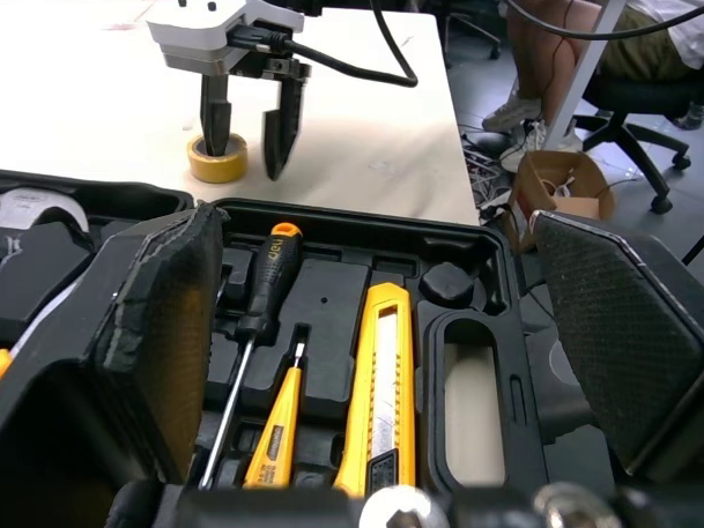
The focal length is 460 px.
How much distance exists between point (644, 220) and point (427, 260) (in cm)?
146.5

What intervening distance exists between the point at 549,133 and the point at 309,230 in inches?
51.59

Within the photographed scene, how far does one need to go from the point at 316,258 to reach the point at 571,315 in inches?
8.44

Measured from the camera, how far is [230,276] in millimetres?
257

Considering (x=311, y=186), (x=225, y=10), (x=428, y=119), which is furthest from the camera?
(x=428, y=119)

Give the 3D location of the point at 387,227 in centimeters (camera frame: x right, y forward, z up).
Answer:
(2.2, 28.1, 2.3)

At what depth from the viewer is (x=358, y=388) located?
21.1 cm

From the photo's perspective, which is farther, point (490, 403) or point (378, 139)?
point (378, 139)

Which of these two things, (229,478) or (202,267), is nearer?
(202,267)

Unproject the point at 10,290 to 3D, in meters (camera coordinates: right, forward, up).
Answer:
(-0.175, 0.228, -0.014)

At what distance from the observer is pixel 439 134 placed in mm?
441

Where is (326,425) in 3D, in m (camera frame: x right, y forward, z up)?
(-0.012, 0.209, -0.074)

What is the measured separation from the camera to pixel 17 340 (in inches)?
8.46

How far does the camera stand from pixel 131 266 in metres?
0.063

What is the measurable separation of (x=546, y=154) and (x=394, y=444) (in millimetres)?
1314

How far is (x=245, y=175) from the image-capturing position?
0.363 meters

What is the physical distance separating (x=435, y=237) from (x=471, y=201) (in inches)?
3.86

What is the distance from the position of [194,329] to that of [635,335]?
68 millimetres

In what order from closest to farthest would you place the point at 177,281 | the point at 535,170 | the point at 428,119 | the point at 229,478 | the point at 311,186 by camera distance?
the point at 177,281, the point at 229,478, the point at 311,186, the point at 428,119, the point at 535,170

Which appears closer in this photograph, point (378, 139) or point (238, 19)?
point (238, 19)

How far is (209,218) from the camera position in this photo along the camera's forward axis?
0.086 meters

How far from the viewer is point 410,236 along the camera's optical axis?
11.11 inches

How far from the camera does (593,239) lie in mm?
75
